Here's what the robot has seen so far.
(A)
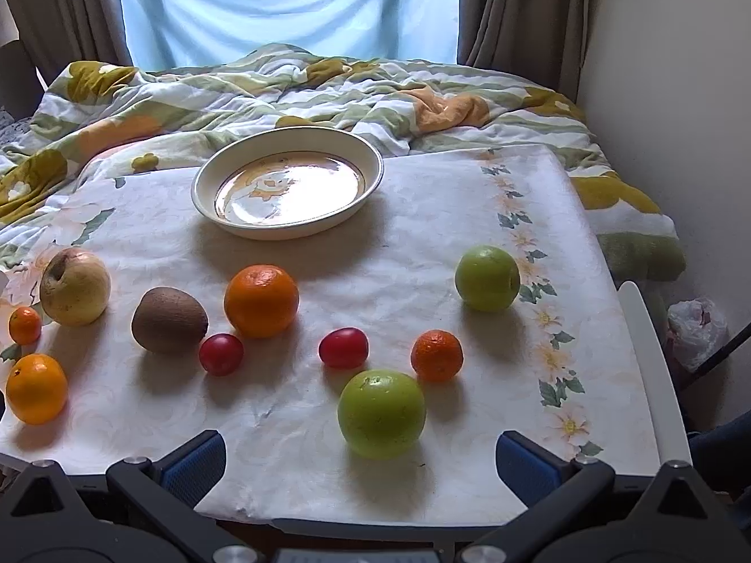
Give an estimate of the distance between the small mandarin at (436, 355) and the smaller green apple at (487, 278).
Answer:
The distance is about 74 mm.
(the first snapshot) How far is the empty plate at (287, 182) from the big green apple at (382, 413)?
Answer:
Roughly 297 mm.
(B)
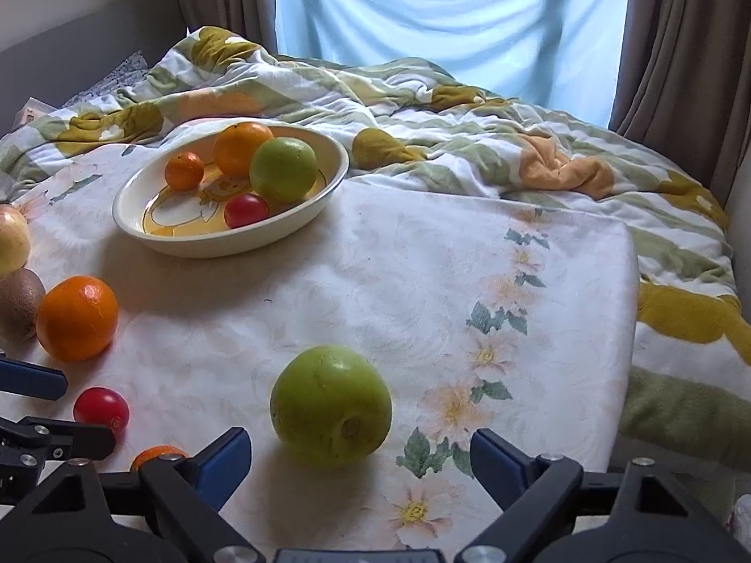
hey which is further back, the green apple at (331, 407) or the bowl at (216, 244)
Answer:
The bowl.
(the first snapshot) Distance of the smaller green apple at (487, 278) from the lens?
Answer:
Close to 298 mm.
